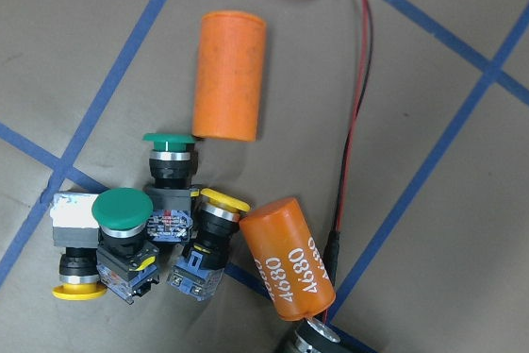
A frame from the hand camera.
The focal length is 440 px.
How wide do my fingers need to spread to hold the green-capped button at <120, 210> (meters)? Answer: roughly 0.037 meters
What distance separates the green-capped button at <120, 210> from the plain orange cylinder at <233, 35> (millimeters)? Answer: About 134 millimeters.
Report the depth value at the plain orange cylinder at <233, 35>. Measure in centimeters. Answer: Roughly 28.2 centimeters.
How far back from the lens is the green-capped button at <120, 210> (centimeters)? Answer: About 27.7 centimeters.
